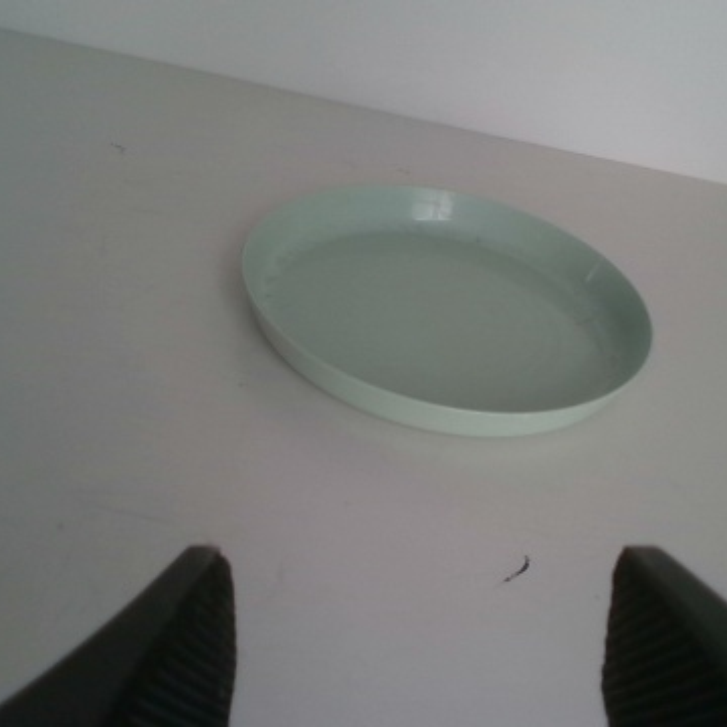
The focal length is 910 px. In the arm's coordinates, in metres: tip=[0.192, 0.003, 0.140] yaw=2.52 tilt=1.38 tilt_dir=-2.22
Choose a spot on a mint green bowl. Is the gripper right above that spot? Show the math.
Mint green bowl: pixel (445, 307)
Going straight down, the gripper lands: below the image
Offset right in the image ≈ 0.038 m
Offset up in the image ≈ 0.295 m
Image right, in the arm's axes = (cos(yaw), sin(yaw)) = (cos(2.52), sin(2.52)) = (-0.813, 0.582)
Image up, in the arm's axes = (-sin(yaw), cos(yaw)) = (-0.582, -0.813)
Move = offset right × image right + offset up × image up = 0.038 × (-0.813, 0.582) + 0.295 × (-0.582, -0.813) = (-0.203, -0.218) m
New position = tip + move = (0.192, 0.003) + (-0.203, -0.218) = (-0.011, -0.215) m
Length of the move = √((-0.203)² + (-0.218)²) = 0.298 m
Lined up (within 0.02 m)? 0.298 ≥ 0.02, so no
